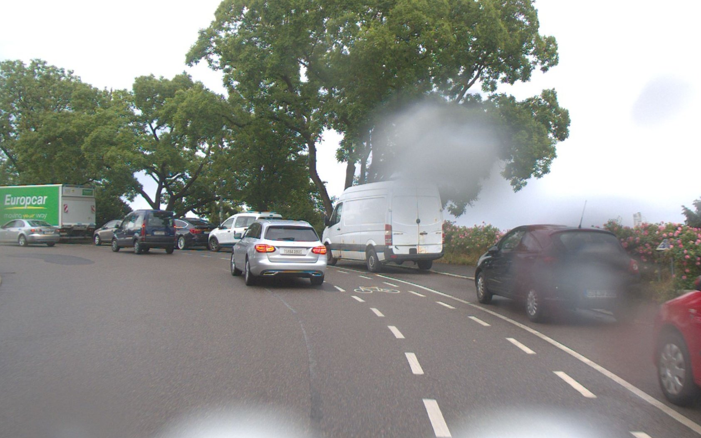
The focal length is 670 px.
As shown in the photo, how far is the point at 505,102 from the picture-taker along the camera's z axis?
2747cm

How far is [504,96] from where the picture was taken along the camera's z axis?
29.8 meters

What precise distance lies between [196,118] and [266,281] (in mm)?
17797

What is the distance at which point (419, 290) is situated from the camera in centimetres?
1457

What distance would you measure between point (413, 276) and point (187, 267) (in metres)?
7.19

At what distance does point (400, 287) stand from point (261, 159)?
2194 centimetres

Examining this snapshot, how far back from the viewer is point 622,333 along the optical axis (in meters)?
9.18

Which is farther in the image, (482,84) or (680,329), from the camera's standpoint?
(482,84)

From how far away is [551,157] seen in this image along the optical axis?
26739 mm

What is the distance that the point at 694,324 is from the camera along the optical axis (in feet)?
18.0

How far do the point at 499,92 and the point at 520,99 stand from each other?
1.20 metres

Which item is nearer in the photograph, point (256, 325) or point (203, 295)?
point (256, 325)

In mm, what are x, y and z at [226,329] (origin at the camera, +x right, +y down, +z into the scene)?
(-1679, 1419, 9159)

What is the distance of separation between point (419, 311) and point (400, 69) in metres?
17.6

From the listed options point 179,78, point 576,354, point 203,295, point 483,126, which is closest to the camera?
point 576,354

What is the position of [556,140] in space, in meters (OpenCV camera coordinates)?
(8.19, -2.96, 26.46)

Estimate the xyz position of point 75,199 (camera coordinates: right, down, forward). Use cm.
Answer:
(-1677, -117, 4148)

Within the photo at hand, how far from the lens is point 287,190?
37.8 metres

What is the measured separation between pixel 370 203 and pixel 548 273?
10884 mm

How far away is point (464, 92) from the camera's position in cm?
2949

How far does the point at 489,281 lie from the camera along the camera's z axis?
490 inches

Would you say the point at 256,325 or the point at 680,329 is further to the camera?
the point at 256,325

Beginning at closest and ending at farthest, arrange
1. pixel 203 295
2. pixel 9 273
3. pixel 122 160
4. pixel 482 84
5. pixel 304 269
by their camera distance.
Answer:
1. pixel 203 295
2. pixel 304 269
3. pixel 9 273
4. pixel 482 84
5. pixel 122 160
